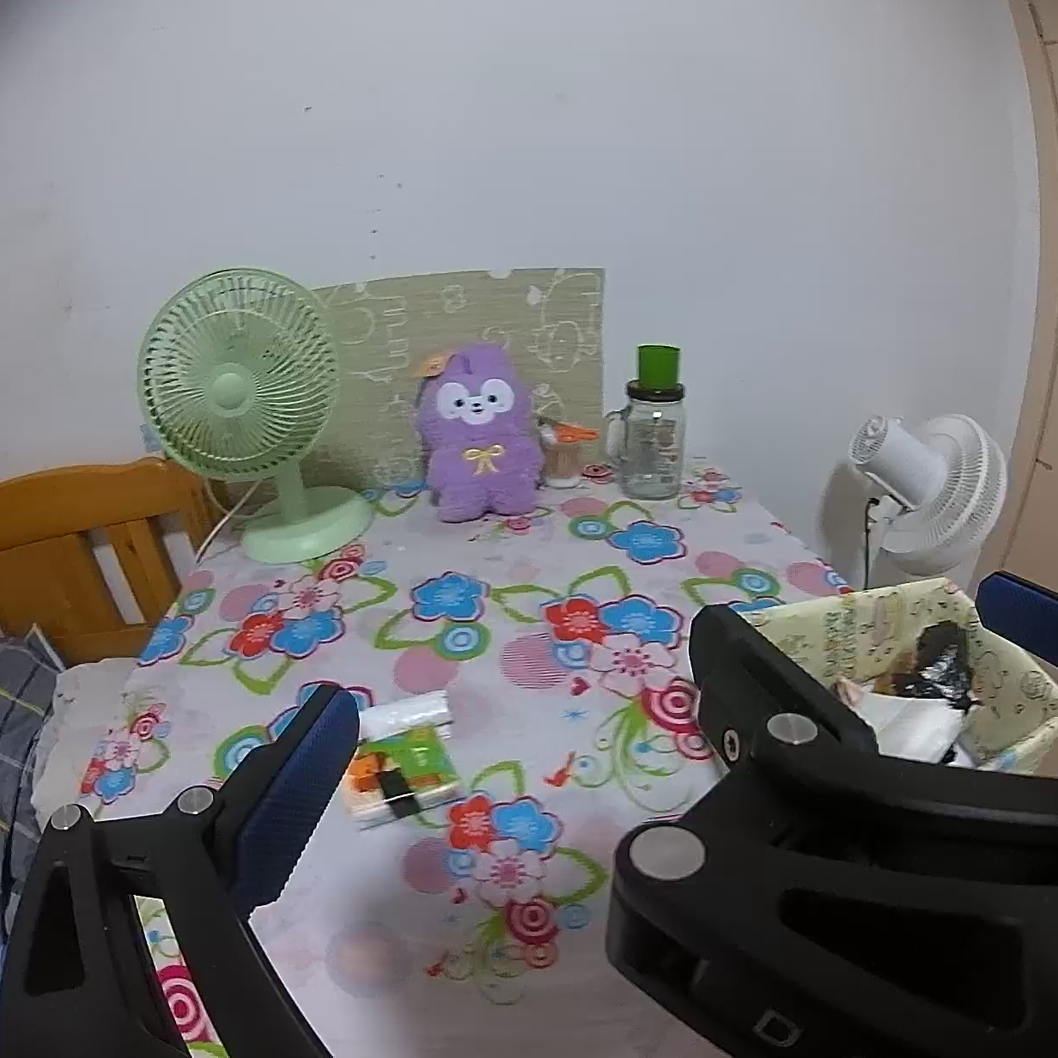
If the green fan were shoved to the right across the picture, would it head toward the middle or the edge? the middle
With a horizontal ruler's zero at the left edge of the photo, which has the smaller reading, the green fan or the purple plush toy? the green fan
